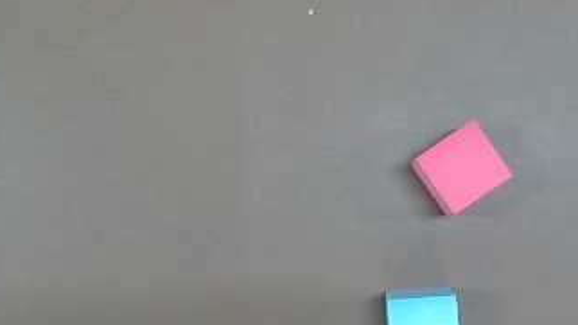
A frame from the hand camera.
**Question:** Say someone nudges the pink block @ (x=462, y=167) straight away from the middle of the picture. Would it slide right or left?
**Answer:** Right

**Question:** Imagine wiping the image blank with a sideways stroke beginning at the right border. Does the pink block @ (x=462, y=167) vanish ahead of the centre point?
**Answer:** Yes

